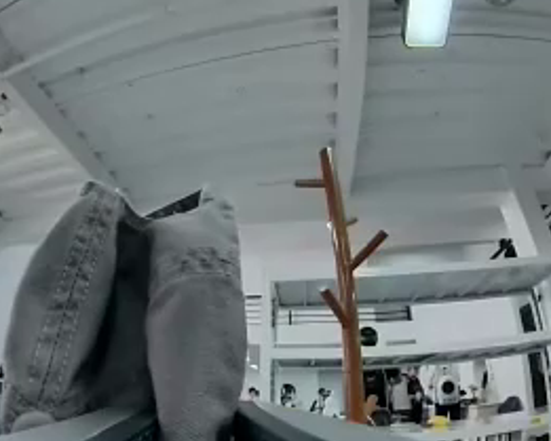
Is the pole at (347, 290) more in the foreground than the surface at (248, 49)? Yes or no?
Yes.
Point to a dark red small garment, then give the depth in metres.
I can't spot any dark red small garment.
